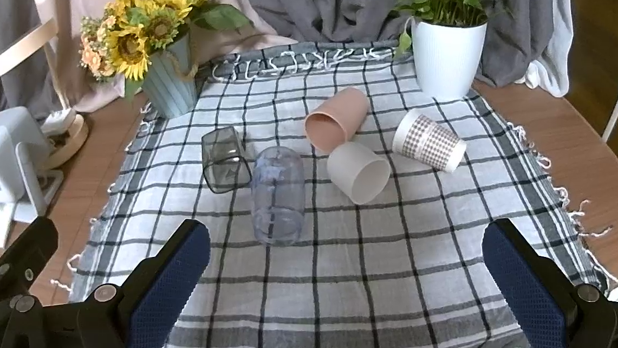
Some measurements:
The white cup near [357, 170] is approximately 83 mm in width.
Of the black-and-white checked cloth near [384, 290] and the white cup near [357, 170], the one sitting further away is the white cup.
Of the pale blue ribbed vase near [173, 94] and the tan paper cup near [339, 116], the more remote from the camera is the pale blue ribbed vase.
